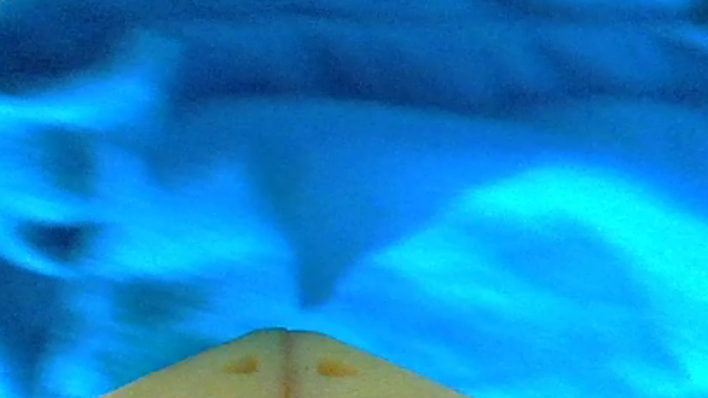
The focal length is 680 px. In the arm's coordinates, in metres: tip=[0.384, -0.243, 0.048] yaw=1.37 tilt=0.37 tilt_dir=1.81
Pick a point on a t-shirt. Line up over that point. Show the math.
T-shirt: pixel (418, 158)
Where the gripper would land: (259, 318)
Offset right in the picture ~ 0.023 m
Offset up in the picture ~ 0.025 m
Picture right, in the arm's axes = (cos(yaw), sin(yaw)) = (cos(1.37), sin(1.37)) = (0.199, 0.980)
Picture up, in the arm's axes = (-sin(yaw), cos(yaw)) = (-0.980, 0.199)
Move = offset right * picture right + offset up * picture up = 0.023 * (0.199, 0.980) + 0.025 * (-0.980, 0.199) = (-0.020, 0.028) m
Goal = tip + move = (0.384, -0.243) + (-0.020, 0.028) = (0.364, -0.215) m
Length of the move = sqrt((-0.020)**2 + 0.028**2) = 0.034 m
Lined up already (within 0.02 m)? 0.034 >= 0.02, so no
